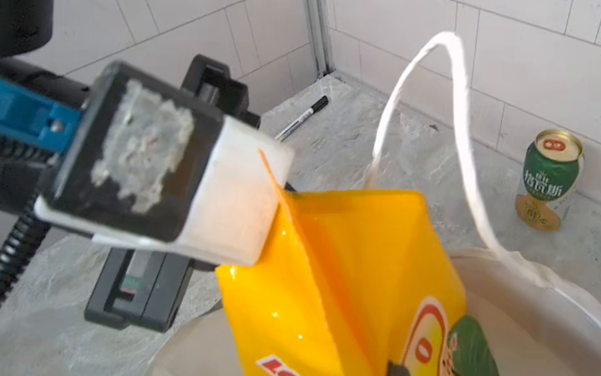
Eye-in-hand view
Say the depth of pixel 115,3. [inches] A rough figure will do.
25
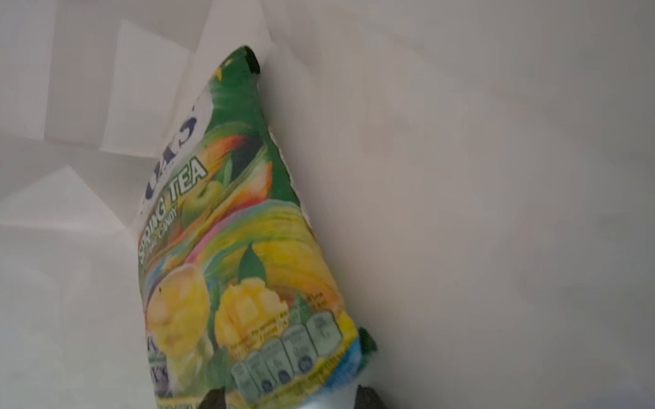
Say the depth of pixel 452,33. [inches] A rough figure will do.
3
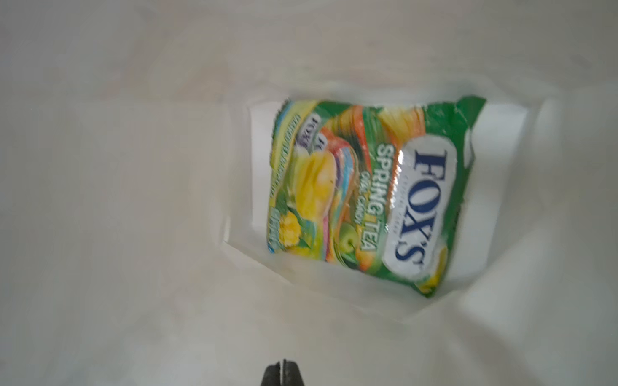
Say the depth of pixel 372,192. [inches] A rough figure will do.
7
